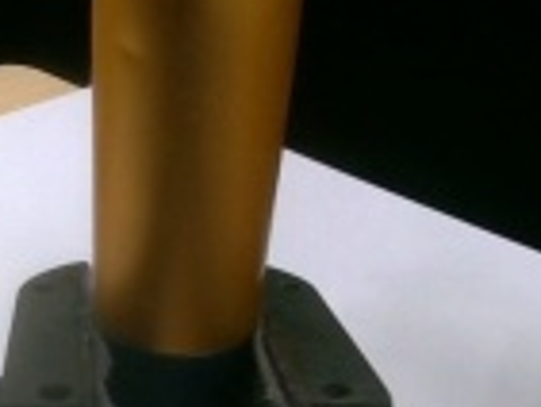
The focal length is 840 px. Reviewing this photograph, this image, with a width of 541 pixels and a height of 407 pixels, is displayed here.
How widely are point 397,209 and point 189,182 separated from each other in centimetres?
51.7

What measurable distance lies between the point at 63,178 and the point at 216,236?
43.2 cm

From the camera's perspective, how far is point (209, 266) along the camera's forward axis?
0.232 ft

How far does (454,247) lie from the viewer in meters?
0.550

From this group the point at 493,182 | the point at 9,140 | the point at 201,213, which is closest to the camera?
the point at 201,213

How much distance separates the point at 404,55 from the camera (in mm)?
1022

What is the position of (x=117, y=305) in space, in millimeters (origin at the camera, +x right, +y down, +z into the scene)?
(-14, 9, 74)

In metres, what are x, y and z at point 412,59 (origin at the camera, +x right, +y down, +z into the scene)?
(0.153, -0.160, 1.019)

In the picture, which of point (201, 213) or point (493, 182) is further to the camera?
point (493, 182)

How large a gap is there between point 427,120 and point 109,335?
38.41 inches

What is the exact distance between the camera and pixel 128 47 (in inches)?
2.62

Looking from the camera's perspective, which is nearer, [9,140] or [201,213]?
[201,213]

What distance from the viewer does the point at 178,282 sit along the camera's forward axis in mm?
71

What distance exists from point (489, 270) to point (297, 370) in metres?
0.479

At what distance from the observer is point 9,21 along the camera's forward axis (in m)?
1.421

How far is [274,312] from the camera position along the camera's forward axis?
0.276 feet

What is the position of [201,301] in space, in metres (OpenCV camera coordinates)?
(-0.006, 0.008, 0.072)

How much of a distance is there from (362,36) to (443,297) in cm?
60.4

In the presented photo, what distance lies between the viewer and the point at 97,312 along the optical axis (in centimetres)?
7.7

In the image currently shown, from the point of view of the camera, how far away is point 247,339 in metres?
0.077

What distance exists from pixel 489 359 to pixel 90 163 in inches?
9.95

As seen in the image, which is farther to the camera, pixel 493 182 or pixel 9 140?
pixel 493 182

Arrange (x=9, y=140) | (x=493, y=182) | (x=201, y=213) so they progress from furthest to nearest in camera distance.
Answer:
1. (x=493, y=182)
2. (x=9, y=140)
3. (x=201, y=213)
